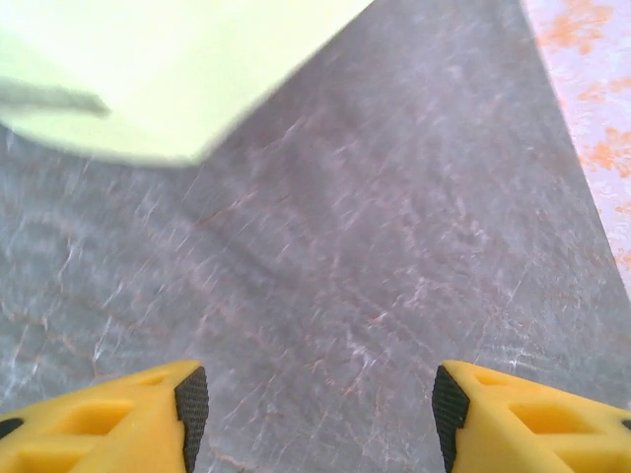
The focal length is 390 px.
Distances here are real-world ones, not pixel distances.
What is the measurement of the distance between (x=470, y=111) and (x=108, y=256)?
0.992 ft

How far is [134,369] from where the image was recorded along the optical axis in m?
0.180

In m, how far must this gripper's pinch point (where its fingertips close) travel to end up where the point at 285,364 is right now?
0.137

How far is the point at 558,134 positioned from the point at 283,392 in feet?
1.319

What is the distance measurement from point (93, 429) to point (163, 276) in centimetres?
12.3

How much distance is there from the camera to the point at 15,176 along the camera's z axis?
0.159 m

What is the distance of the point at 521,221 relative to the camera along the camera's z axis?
1.212 ft

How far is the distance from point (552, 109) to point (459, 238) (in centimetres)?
22.2

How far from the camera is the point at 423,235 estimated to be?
293 mm

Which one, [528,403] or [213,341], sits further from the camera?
[213,341]

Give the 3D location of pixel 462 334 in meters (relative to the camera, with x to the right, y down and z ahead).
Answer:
(0.117, 0.082, 0.312)

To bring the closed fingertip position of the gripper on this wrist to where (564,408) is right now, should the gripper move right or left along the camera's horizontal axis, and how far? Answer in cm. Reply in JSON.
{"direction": "right", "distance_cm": 4.3}

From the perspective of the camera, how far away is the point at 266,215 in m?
0.222

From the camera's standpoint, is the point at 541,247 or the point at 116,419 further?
the point at 541,247

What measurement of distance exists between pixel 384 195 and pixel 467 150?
0.358ft

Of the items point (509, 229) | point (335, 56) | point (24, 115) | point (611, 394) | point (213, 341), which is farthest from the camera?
point (611, 394)

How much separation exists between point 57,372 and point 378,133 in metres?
0.229

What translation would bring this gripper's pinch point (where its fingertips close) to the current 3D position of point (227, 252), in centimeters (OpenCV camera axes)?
(-5.0, -2.5, 11.4)

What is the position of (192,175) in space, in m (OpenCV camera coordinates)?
(-0.066, -0.030, 0.200)

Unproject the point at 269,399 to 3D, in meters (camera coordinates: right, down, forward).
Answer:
(-0.028, 0.094, 0.216)

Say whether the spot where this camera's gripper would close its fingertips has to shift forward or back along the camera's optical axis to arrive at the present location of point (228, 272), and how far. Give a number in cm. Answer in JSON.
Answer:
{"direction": "forward", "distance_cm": 11.4}

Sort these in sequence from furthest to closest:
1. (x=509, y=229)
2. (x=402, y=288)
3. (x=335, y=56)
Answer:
(x=509, y=229) > (x=402, y=288) > (x=335, y=56)

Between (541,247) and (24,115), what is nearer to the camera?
(24,115)

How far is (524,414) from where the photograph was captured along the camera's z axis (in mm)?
69

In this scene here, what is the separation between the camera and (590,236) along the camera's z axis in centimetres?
45.0

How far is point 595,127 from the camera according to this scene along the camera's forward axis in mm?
420

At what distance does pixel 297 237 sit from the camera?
0.761 feet
